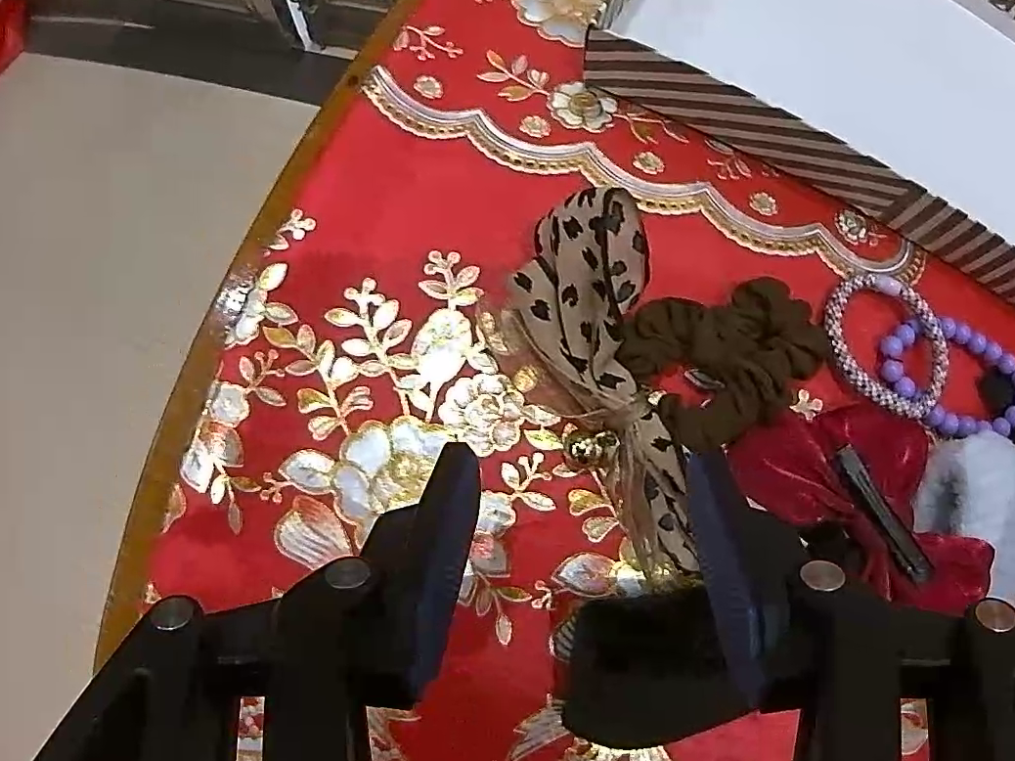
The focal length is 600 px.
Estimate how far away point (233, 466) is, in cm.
18.5
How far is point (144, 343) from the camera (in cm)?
100.6
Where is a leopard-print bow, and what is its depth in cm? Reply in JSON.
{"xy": [579, 287], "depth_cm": 18.4}
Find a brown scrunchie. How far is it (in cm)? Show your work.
Location: (759, 344)
Opposite edges: (697, 302), (765, 421)
Apparent span = √((765 - 697)² + (421 - 302)²) = 137 px
Actual span ≈ 4.7 cm
Depth = focal length · actual span / apparent span = 600 · 4.7 / 137 = 20.6 cm
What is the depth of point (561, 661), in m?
0.181
